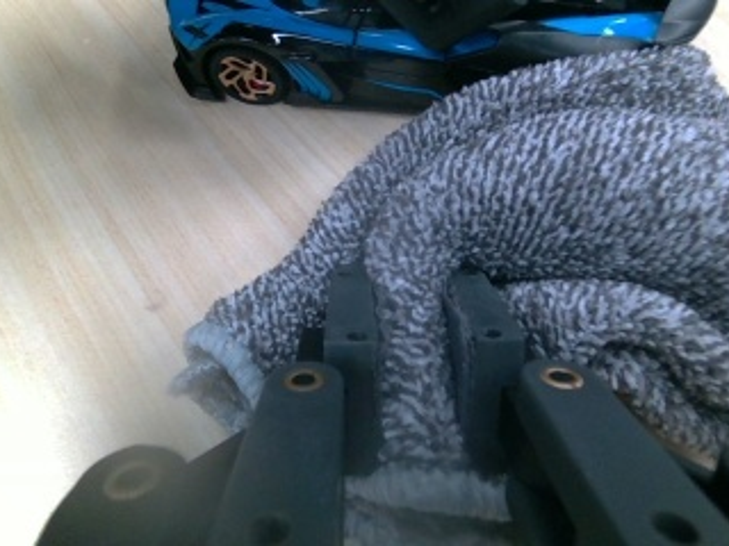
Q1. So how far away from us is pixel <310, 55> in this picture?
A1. about 13.6 cm

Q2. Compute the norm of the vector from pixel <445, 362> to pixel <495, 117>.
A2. about 5.0 cm

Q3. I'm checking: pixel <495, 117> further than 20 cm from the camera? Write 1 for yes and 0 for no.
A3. 0

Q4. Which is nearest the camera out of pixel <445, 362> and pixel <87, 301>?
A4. pixel <445, 362>

